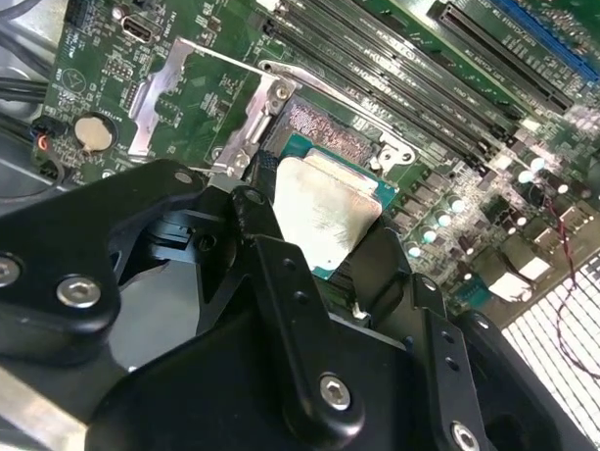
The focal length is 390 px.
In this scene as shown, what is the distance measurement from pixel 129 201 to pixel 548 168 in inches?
9.47

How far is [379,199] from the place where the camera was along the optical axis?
14.4 cm

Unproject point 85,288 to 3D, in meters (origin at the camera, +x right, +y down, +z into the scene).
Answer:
(-0.034, 0.010, 0.061)

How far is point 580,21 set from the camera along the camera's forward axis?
151mm

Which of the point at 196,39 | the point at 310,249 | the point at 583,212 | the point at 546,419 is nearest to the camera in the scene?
the point at 546,419

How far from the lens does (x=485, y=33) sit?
0.610 feet

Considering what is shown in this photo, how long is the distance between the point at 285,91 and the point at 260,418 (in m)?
0.172

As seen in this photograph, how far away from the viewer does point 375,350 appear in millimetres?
87

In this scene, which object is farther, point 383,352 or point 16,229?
point 383,352

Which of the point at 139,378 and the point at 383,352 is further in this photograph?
the point at 383,352

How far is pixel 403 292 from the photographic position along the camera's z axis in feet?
0.389

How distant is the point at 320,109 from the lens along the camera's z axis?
0.209 metres

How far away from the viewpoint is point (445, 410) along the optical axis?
7.1 centimetres

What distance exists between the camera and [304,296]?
0.080m

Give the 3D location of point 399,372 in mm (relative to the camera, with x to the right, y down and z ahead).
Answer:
(22, 32, 84)

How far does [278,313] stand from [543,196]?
0.216 metres

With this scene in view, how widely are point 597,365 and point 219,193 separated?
0.211 metres

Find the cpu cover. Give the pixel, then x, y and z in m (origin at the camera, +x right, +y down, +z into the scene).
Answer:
(194, 99), at (-0.057, -0.068, 0.208)
